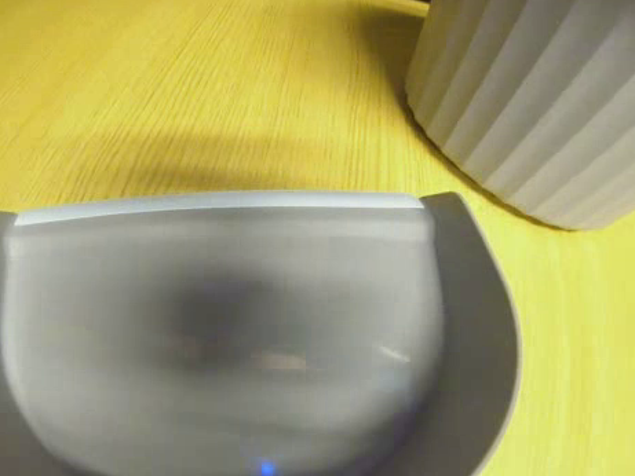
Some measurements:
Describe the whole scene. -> A wood-grain surface with a strong yellow tint fills the background. A grey container with slanted ridges stands at the upper right, partly cut off by the frame. A smooth, curved grey object with a pale top edge and a small blue light showing on it fills much of the lower part of the view.
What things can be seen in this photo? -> A ribbed grey container, a smooth curved grey object and a yellowish wood-grain surface are in view.
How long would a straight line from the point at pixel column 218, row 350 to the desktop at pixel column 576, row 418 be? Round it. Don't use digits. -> Twenty centimetres.
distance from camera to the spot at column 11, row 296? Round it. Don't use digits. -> Fourteen centimetres.
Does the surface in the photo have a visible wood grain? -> Yes, fine grain lines can be seen across the surface.
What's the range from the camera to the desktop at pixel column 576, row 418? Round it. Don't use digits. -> Nineteen centimetres.
